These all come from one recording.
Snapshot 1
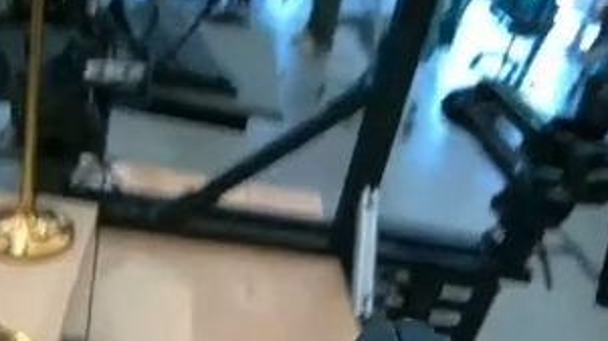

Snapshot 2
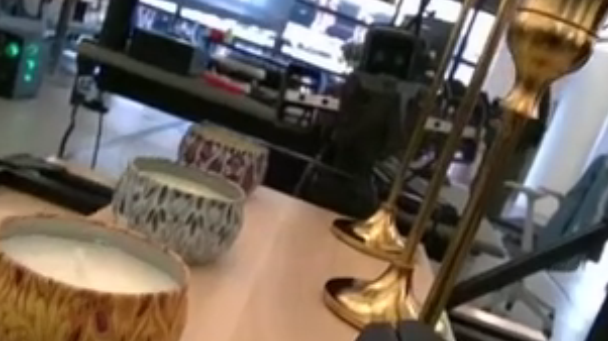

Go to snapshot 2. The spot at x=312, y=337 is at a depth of 10.7in.
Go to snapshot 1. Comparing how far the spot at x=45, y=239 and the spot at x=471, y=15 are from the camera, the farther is the spot at x=471, y=15.
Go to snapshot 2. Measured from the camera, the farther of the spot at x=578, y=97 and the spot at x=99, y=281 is the spot at x=578, y=97.
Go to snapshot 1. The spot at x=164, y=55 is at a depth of 44.8in.
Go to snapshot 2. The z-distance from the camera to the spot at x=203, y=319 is 10.0in.
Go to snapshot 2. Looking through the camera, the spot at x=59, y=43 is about 218.5in away.
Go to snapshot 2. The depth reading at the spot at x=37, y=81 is 215.4in.
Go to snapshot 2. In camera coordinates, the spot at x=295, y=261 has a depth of 14.5in.
